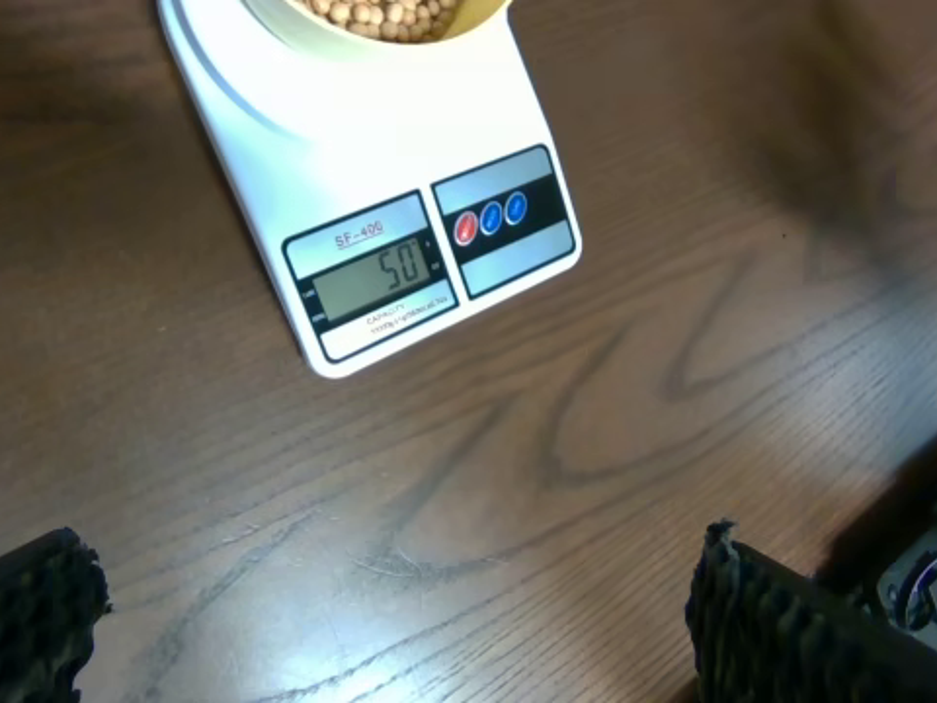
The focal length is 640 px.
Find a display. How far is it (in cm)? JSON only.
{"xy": [385, 272], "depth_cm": 27.4}
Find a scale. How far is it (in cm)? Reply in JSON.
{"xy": [389, 155], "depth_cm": 27.1}
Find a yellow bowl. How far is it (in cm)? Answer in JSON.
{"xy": [307, 32], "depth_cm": 21.0}
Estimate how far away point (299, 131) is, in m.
0.248
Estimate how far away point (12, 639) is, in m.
0.078
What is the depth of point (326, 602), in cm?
27.6
